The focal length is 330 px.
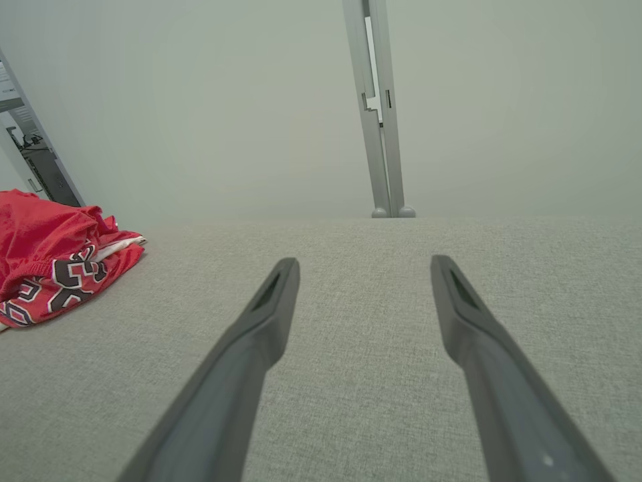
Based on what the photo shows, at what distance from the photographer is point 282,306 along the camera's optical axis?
9.1 cm

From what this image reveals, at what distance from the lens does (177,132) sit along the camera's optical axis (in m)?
0.89

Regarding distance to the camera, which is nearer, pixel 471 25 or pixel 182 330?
pixel 182 330

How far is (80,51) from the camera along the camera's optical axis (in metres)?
0.86

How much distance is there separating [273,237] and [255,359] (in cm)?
39.4

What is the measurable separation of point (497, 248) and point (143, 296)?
1.302ft

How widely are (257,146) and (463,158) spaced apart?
0.48m

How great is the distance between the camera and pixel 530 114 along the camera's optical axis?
22.81 inches

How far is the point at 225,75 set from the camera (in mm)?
765

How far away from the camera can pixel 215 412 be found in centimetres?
6.3

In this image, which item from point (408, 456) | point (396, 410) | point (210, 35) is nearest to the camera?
point (408, 456)

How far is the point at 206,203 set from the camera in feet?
3.20

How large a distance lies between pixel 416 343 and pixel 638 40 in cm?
64.2

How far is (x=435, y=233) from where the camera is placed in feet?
1.26

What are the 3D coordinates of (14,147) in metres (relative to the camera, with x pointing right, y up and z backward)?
(-0.741, 0.226, -0.841)

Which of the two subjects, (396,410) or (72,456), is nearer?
(396,410)

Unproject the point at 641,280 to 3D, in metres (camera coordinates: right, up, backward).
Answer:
(0.266, -0.033, -0.244)

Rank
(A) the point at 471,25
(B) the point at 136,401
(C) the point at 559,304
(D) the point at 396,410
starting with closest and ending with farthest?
1. (D) the point at 396,410
2. (C) the point at 559,304
3. (B) the point at 136,401
4. (A) the point at 471,25

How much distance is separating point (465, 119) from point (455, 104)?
0.04 m

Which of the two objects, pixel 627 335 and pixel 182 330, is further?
pixel 182 330

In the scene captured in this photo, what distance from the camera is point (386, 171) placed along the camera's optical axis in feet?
2.44

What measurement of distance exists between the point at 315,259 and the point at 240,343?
30.7cm

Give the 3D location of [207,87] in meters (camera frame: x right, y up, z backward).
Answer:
(-0.263, 0.359, -0.794)
